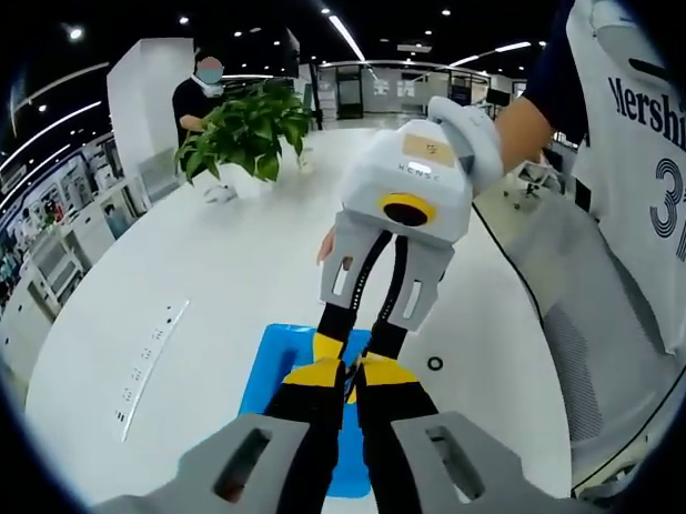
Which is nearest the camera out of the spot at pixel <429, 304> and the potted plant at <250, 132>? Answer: The spot at pixel <429, 304>.
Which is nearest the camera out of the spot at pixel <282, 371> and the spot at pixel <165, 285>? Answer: The spot at pixel <282, 371>.
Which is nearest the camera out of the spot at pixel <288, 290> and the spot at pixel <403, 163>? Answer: The spot at pixel <403, 163>.
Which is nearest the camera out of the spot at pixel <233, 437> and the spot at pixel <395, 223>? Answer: The spot at pixel <233, 437>.
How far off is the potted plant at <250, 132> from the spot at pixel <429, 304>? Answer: Approx. 53.3cm.
